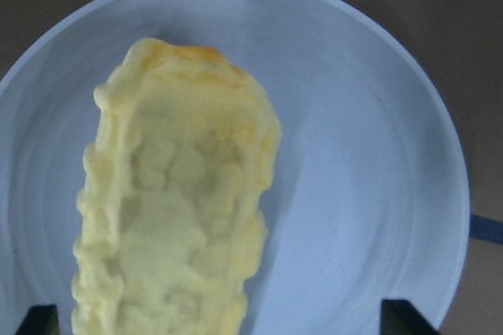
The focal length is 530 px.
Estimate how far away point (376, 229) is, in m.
0.229
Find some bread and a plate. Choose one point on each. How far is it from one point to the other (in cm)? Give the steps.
Bread: at (180, 157), depth ≈ 16.8 cm
Plate: at (364, 205), depth ≈ 22.7 cm
Offset across the image ≈ 8.3 cm
Depth offset = 22.7 - 16.8 = 5.9 cm
Distance = √(offset across the image² + depth offset²) = √(8.3² + 5.9²) = 10.2 cm
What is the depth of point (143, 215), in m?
0.172
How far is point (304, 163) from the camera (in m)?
0.224
